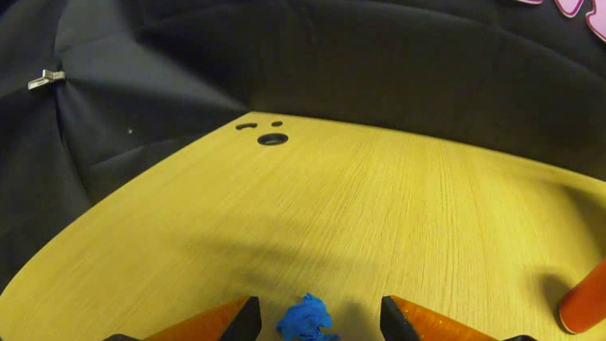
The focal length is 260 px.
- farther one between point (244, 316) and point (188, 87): point (188, 87)
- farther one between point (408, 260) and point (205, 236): point (205, 236)
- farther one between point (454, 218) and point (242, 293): point (454, 218)
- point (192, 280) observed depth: 19 cm
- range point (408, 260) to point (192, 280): 19 cm
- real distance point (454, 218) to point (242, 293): 24 cm
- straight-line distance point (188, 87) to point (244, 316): 55 cm
